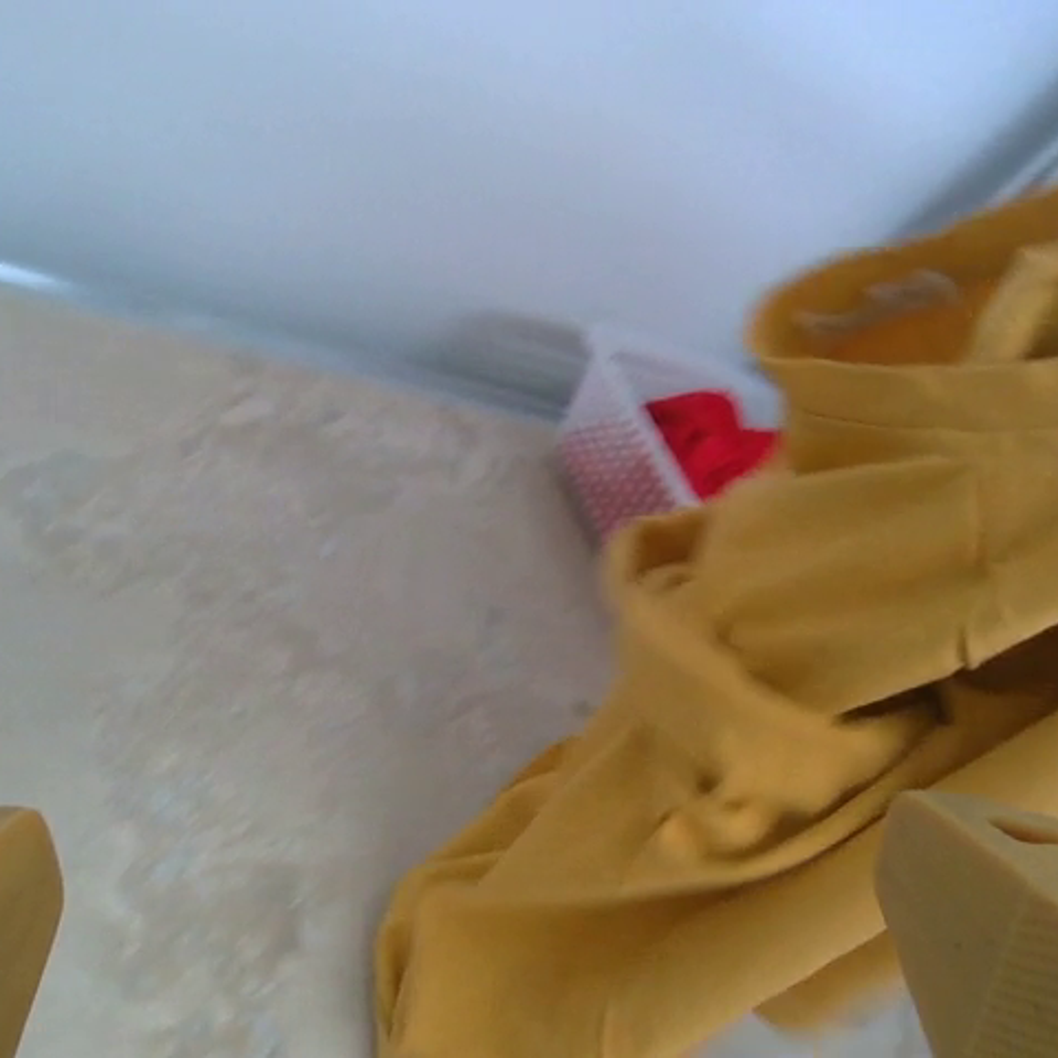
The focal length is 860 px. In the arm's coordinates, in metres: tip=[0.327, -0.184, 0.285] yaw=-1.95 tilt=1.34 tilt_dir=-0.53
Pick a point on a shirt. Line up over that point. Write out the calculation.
Shirt: at (858, 662)
Spot straight below the gripper: below the image
Offset right in the image ≈ 0.125 m
Offset up in the image ≈ 0.088 m
Image right, in the arm's axes = (cos(yaw), sin(yaw)) = (cos(-1.95), sin(-1.95)) = (-0.370, -0.929)
Image up, in the arm's axes = (-sin(yaw), cos(yaw)) = (0.929, -0.370)
Move = offset right × image right + offset up × image up = 0.125 × (-0.370, -0.929) + 0.088 × (0.929, -0.370) = (0.036, -0.149) m
Target = tip + move = (0.327, -0.184) + (0.036, -0.149) = (0.363, -0.333) m
Distance to move = √(0.036² + (-0.149)²) = 0.153 m
Already lined up (within 0.02 m)? 0.153 ≥ 0.02, so no
